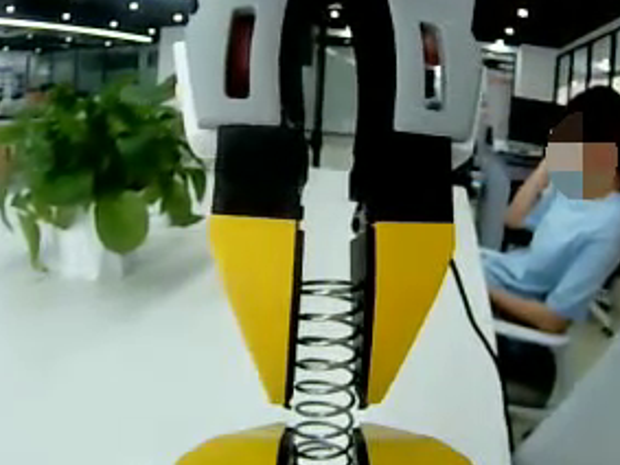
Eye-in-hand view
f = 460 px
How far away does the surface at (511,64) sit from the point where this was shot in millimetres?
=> approximately 5588 mm
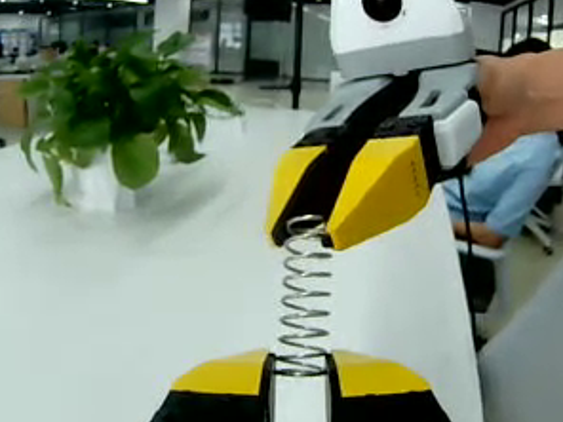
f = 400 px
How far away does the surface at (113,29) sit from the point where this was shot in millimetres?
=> approximately 5307 mm
